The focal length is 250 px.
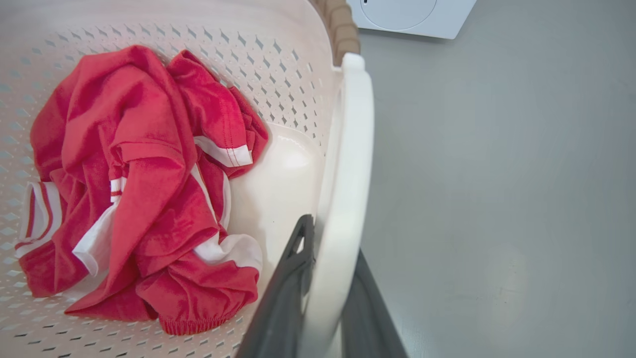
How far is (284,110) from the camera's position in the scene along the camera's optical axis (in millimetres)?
186

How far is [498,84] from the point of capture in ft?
0.69

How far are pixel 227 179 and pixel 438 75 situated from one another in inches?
8.23

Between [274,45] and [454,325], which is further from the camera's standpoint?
[454,325]

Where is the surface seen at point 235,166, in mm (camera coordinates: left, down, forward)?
(66, -26, 197)

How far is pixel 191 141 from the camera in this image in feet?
0.54

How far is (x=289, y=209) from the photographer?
0.20 metres

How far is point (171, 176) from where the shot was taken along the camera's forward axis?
0.15 meters

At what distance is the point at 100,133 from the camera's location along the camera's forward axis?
16.0 centimetres

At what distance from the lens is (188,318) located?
15.3 cm

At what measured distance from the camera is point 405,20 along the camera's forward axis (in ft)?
0.63

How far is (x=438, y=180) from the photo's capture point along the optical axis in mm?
207

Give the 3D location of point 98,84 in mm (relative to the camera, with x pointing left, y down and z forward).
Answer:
(149, -78, 160)

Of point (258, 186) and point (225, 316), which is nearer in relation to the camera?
point (225, 316)

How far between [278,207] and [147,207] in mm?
91

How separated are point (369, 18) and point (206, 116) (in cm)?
15.0

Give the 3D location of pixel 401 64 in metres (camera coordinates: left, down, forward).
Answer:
(-0.079, -0.127, 0.229)

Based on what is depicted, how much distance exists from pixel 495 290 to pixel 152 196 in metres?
0.25

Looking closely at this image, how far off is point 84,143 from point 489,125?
308 millimetres

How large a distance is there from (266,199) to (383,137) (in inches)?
4.66
